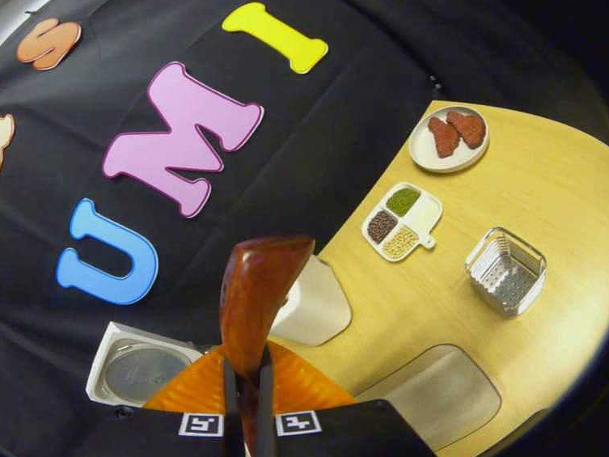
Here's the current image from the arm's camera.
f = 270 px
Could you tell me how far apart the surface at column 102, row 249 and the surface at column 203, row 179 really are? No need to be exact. Straight line: 15 in.
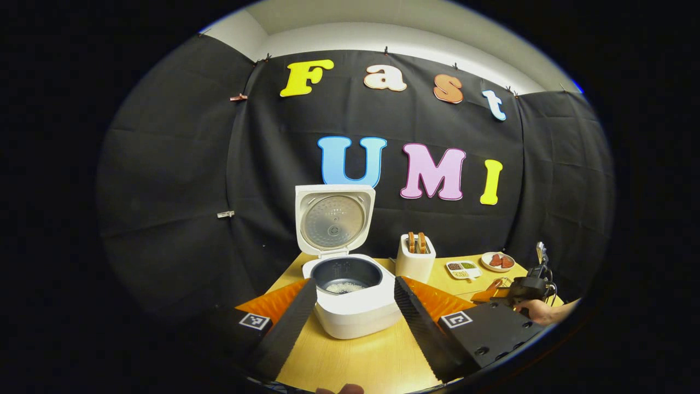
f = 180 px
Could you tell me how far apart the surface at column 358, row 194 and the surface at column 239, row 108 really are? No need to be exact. Straight line: 36 in.
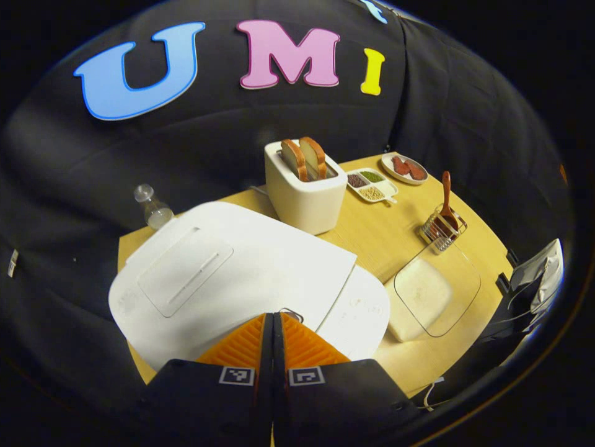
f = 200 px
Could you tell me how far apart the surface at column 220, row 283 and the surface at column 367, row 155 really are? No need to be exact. Straight line: 38 in.
